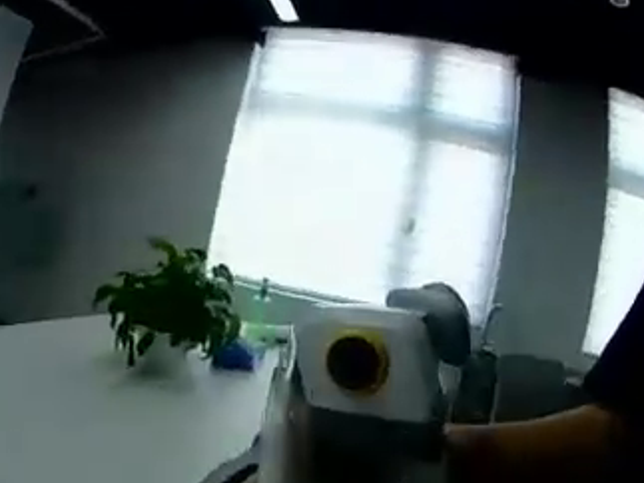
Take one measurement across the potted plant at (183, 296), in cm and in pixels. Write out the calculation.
Physical size ≈ 35.1 cm
Opposite edges: (106, 306), (231, 291)
Apparent size = √((231 − 106)² + (306 − 291)²) = 126 px
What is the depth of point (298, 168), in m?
2.573
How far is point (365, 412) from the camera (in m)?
0.173
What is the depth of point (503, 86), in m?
2.171
